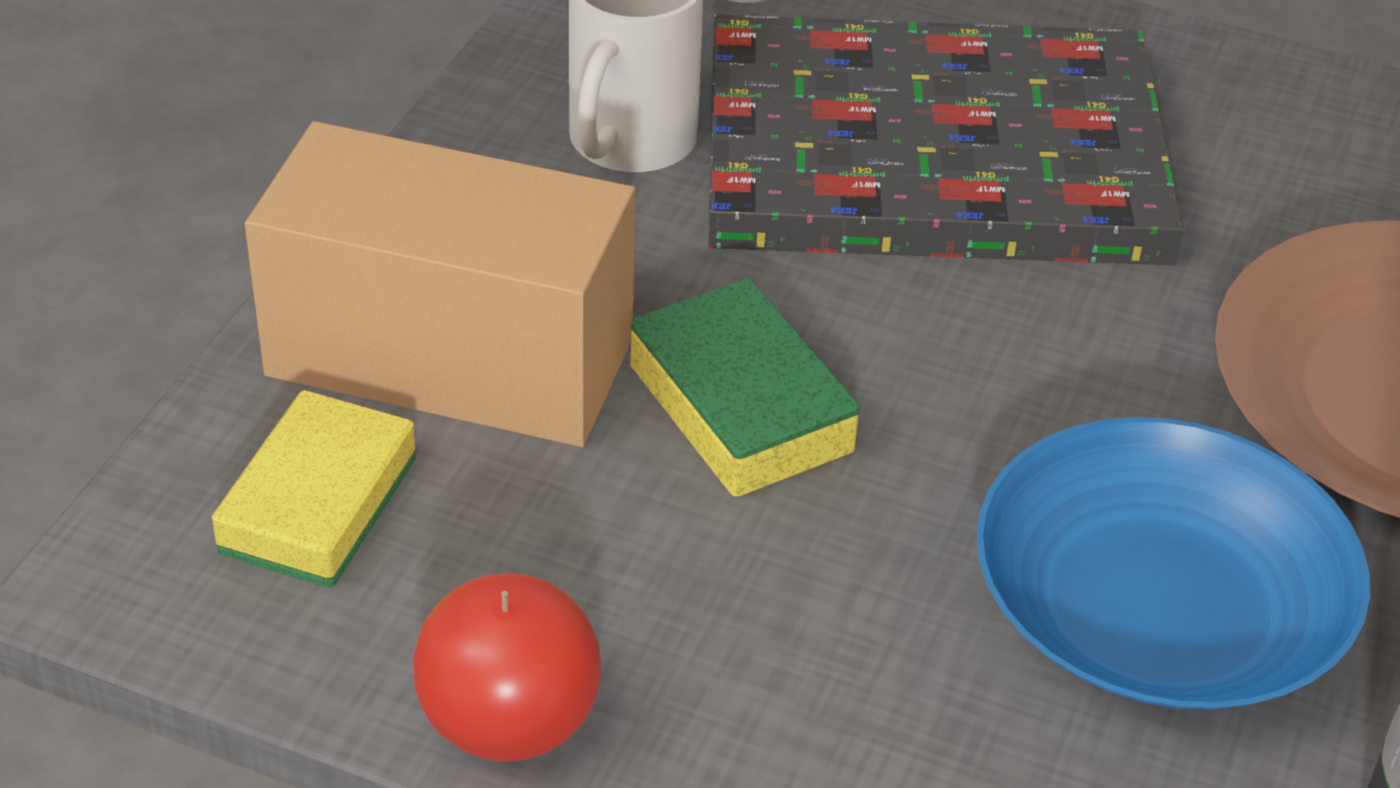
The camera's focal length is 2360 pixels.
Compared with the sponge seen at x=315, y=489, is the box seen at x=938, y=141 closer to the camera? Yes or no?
no
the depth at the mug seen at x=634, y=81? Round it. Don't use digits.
one hundred twenty-five centimetres
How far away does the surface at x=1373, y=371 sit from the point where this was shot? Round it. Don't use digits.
one hundred nineteen centimetres
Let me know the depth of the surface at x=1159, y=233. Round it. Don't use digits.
one hundred twenty-four centimetres
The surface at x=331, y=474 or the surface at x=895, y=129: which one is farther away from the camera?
the surface at x=895, y=129
